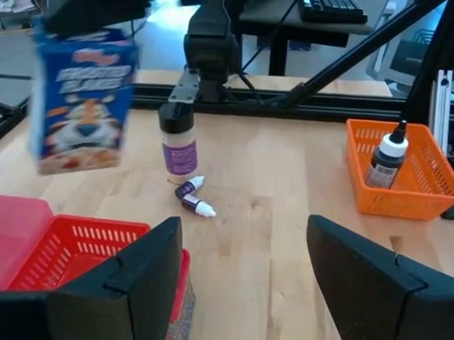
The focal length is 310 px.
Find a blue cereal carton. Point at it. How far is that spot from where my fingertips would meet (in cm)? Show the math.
Where the fingertips would meet: pixel (242, 226), depth ~ 11.0 cm
Blue cereal carton: pixel (82, 90), depth ~ 24.0 cm
Ahead = object depth - fingertip depth = 24.0 - 11.0 = 13.0 cm
Right of the fingertips ~ -11.3 cm
Down from the fingertips ~ -8.4 cm
Total distance = sqrt(ahead**2 + right**2 + down**2) = sqrt(13.0**2 + (-11.3)**2 + (-8.4)**2) = 19.2 cm
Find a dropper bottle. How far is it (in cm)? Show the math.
Position in the image: (389, 152)
Edges: (379, 187), (400, 121)
Apparent span = sqrt((400 - 379)**2 + (187 - 121)**2) = 69 px
True span ~ 8.4 cm
Depth = focal length * true span / apparent span = 310 * 8.4 / 69 = 37.7 cm
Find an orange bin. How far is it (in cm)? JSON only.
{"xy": [425, 197], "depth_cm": 34.8}
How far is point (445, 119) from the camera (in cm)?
46.3
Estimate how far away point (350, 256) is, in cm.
7.8
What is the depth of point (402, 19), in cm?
43.5
